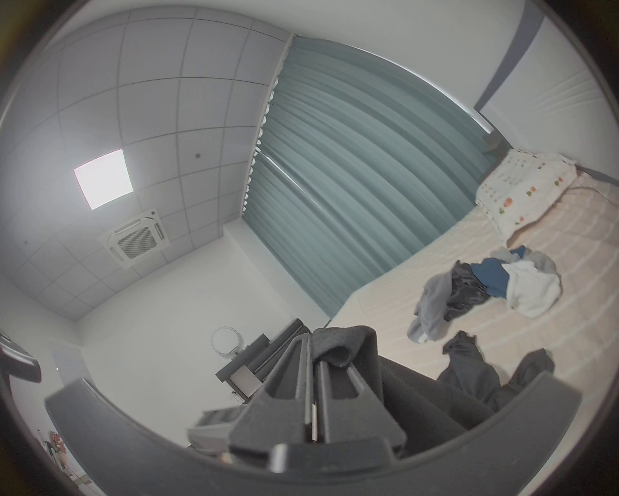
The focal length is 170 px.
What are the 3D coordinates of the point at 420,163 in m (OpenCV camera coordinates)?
(0.960, -0.726, 1.166)

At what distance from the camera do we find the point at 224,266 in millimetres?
3144

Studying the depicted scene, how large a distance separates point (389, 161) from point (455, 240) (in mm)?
926

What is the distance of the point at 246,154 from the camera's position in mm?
2312

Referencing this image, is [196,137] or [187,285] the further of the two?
[187,285]

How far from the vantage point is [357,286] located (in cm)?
226.7

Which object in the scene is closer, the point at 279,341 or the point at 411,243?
the point at 411,243

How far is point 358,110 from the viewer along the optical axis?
1.26 m

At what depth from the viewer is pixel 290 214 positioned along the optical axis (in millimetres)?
2479

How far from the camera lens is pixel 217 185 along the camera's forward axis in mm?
2346

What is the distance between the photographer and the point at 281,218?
2.65 m

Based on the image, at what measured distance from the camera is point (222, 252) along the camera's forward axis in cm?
327.5

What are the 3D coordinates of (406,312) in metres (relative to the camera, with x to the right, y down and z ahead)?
(0.470, 0.308, 0.707)

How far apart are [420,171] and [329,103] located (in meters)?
1.13

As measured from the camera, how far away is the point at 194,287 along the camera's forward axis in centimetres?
269.6

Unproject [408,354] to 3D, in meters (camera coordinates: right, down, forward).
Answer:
(0.350, 0.368, 0.469)

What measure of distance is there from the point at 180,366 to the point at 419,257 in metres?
3.54

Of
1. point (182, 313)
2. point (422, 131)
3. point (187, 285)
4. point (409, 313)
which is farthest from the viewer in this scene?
point (187, 285)

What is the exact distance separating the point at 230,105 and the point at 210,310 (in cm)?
312.6

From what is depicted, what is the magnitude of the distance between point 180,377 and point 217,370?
25.73 inches

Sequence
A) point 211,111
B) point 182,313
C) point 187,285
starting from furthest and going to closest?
1. point 187,285
2. point 182,313
3. point 211,111

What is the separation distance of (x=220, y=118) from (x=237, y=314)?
3.03 m

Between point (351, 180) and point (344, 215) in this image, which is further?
point (344, 215)
